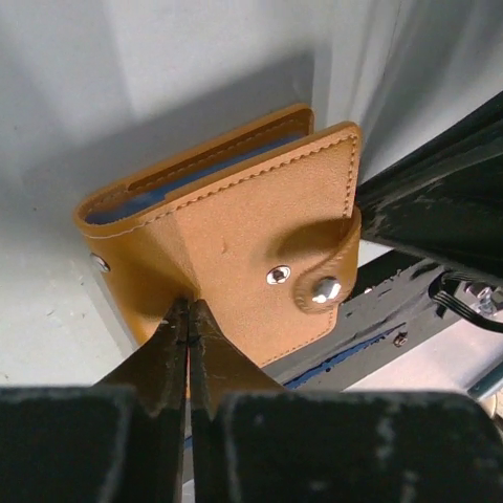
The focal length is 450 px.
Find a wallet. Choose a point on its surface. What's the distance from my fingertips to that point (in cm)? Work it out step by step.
Where the fingertips would meet: at (189, 310), depth ≈ 14.9 cm
Wallet: at (225, 227), depth ≈ 12.6 cm
Forward = object depth - fingertip depth = 12.6 - 14.9 = -2.3 cm
Right of the fingertips ≈ 1.0 cm
Down from the fingertips ≈ -2.6 cm
Total distance = √(forward² + right² + down²) = √((-2.3)² + 1.0² + (-2.6)²) = 3.6 cm
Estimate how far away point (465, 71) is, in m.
0.154
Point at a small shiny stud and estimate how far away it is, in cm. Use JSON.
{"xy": [328, 287], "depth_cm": 16.2}
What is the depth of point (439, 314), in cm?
29.9
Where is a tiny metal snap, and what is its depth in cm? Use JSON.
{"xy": [278, 272], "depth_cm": 14.8}
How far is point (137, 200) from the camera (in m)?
0.120
